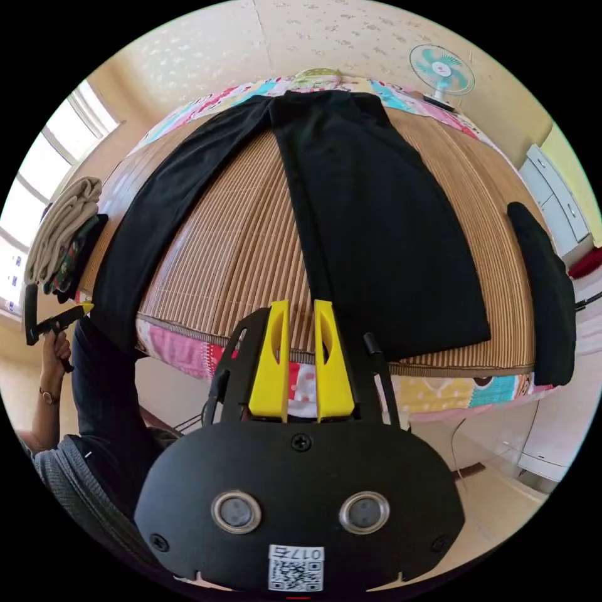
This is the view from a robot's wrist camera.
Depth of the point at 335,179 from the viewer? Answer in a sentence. Measured from the camera, the point at 335,179 is 10.6 inches away.
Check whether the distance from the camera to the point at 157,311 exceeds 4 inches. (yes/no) Yes.
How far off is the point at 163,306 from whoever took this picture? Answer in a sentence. The photo places the point at 163,306 at a depth of 9.8 inches.
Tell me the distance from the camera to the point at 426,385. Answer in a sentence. The photo places the point at 426,385 at a depth of 7.5 inches.
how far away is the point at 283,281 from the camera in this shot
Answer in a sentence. The point at 283,281 has a depth from the camera of 9.4 inches.
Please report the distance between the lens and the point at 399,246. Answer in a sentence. In camera coordinates, the point at 399,246 has a depth of 8.9 inches.
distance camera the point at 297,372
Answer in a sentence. The camera depth at the point at 297,372 is 8.5 inches.
